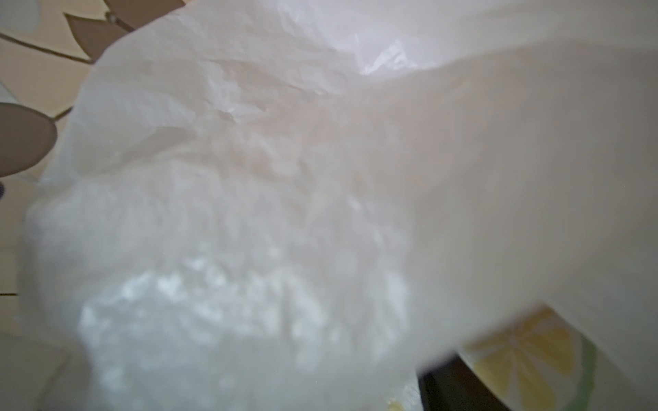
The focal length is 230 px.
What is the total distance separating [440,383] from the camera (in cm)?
7.5

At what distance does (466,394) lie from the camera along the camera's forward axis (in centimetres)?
6.7

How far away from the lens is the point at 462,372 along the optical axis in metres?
0.072

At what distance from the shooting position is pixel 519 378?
0.097 meters

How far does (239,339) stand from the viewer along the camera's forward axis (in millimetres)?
85

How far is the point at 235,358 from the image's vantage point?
0.082 meters

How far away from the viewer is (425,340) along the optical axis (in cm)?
11.4
